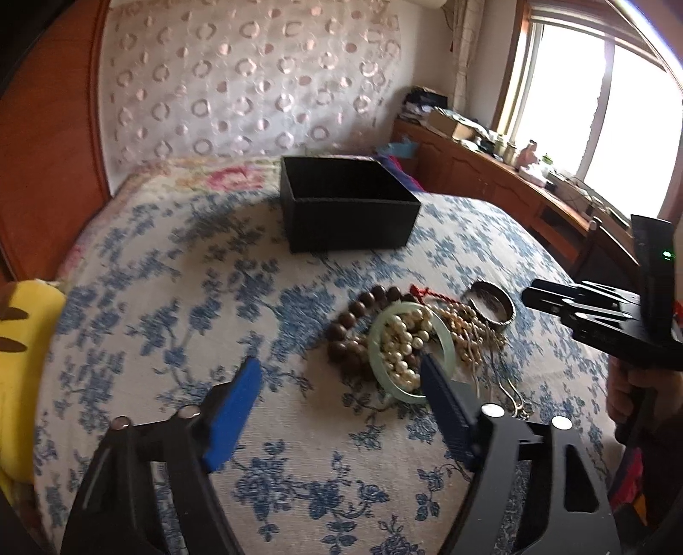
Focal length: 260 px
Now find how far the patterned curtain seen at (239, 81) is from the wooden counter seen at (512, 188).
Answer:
1.938 m
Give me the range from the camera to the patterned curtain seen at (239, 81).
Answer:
1.344 m
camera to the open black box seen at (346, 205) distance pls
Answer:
0.222 m
